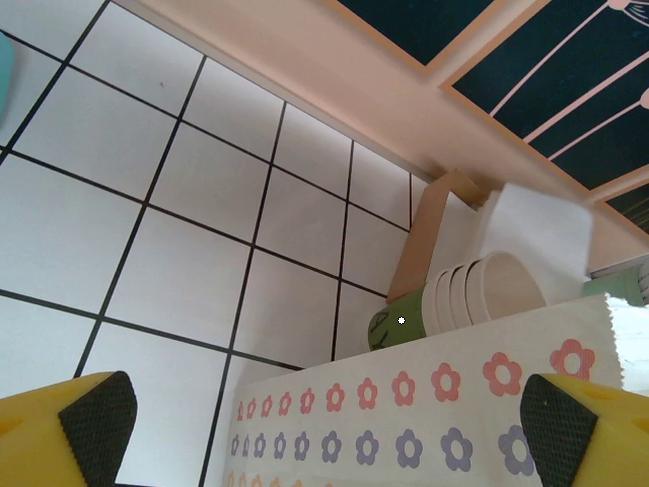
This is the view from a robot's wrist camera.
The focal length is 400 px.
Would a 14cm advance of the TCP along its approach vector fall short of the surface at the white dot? Yes.
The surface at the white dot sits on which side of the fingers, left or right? Confirmed: right.
